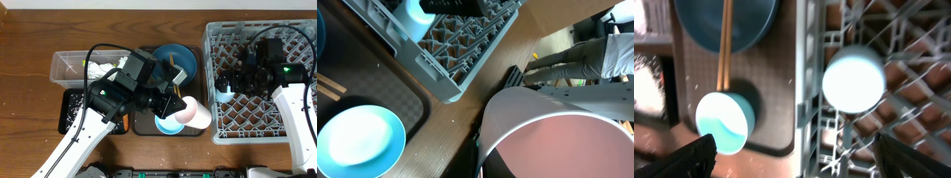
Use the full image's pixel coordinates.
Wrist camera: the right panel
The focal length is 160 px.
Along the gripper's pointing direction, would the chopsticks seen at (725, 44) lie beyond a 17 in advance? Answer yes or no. no
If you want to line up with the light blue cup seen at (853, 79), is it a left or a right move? right
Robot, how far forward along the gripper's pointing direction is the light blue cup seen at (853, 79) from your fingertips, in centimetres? about 6.4 cm
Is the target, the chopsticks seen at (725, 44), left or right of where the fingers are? left
